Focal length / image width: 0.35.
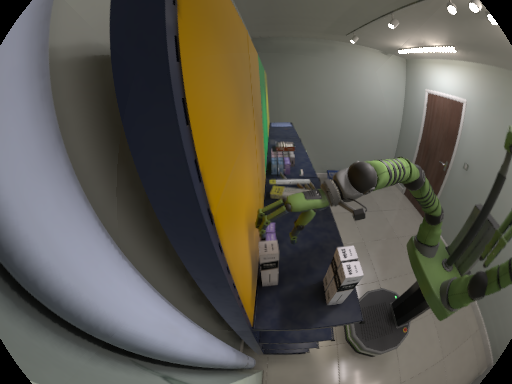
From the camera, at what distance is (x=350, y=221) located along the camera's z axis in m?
2.300

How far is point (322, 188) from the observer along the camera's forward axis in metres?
0.377

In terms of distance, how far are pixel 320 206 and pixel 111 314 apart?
39.3 centimetres

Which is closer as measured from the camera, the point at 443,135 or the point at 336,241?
the point at 336,241

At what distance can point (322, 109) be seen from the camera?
2.656 m

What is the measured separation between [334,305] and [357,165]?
1.436 ft

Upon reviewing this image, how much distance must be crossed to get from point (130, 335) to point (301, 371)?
5.254 ft

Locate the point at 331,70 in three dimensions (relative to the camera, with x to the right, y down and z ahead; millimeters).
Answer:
(1236, -1989, 2251)

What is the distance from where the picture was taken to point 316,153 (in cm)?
312.1

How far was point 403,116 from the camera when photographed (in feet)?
7.850

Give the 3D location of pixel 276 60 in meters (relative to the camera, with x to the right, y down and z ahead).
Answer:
(0.326, -2.090, 2.274)

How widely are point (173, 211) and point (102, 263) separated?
83 mm

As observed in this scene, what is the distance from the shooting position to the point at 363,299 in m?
1.136

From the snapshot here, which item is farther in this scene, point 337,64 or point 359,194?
point 337,64

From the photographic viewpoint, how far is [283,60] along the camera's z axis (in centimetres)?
226.3

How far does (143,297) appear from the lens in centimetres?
13.9

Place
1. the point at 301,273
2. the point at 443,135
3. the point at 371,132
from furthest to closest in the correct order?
1. the point at 371,132
2. the point at 443,135
3. the point at 301,273

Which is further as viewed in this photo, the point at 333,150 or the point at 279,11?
the point at 333,150

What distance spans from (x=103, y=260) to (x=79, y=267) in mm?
27

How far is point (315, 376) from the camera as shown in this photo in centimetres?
81.5

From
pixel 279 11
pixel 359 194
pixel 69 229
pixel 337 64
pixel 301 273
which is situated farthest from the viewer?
pixel 337 64

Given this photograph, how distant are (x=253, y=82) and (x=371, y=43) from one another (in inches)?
112.05

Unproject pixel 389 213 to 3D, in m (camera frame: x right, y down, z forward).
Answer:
(2.176, 0.351, 2.314)
